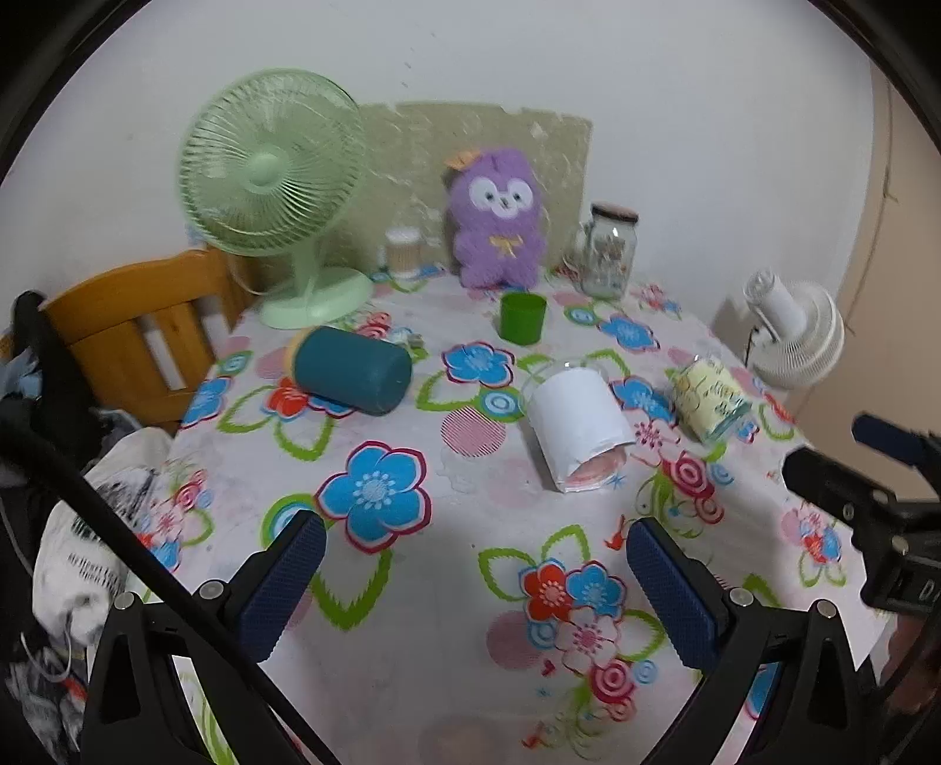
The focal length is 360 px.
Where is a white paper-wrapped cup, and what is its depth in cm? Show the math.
Location: (573, 412)
Opposite edges: (538, 442), (619, 407)
Apparent size = sqrt((619 - 538)**2 + (442 - 407)**2) = 88 px
Real size ~ 6.3 cm
Depth = focal length * real size / apparent size = 360 * 6.3 / 88 = 25.8 cm
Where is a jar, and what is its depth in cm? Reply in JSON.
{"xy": [606, 261], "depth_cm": 47.7}
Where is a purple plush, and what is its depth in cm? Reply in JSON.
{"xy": [494, 205], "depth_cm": 45.1}
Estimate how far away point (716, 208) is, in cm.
56.0
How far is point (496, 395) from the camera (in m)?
0.339
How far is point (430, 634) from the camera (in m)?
0.182
